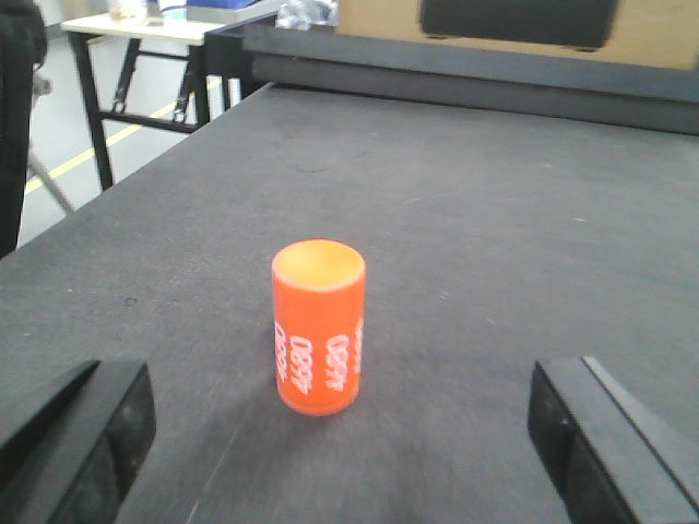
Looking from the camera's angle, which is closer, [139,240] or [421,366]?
[421,366]

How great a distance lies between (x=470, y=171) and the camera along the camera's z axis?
595 millimetres

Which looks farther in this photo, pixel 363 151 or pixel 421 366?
pixel 363 151

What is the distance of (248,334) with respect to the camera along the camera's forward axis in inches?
13.47

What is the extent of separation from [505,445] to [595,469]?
8.60 inches

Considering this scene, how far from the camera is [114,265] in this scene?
0.415m

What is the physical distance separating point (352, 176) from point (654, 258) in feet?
0.942

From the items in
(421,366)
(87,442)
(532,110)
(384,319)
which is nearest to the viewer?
(87,442)

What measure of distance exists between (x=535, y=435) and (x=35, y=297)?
355 millimetres

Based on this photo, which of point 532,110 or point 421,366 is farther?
point 532,110

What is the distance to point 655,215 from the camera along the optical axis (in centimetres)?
54.7

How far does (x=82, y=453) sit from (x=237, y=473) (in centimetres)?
19.0

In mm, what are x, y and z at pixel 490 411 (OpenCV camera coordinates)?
(84, 95, 307)

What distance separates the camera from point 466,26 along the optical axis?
807 millimetres

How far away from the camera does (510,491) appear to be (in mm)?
258

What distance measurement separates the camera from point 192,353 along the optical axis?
1.073ft

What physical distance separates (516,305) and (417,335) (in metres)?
0.076

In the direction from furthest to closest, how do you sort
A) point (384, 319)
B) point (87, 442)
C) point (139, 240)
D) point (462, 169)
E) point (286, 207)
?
1. point (462, 169)
2. point (286, 207)
3. point (139, 240)
4. point (384, 319)
5. point (87, 442)

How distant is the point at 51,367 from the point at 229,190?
0.847 ft

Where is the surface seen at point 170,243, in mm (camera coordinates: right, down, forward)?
(-136, 2, 434)

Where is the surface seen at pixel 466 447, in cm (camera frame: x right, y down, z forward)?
(6.5, 10.6, 28.2)

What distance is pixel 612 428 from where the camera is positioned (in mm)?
88

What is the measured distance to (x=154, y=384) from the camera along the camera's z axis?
306 millimetres
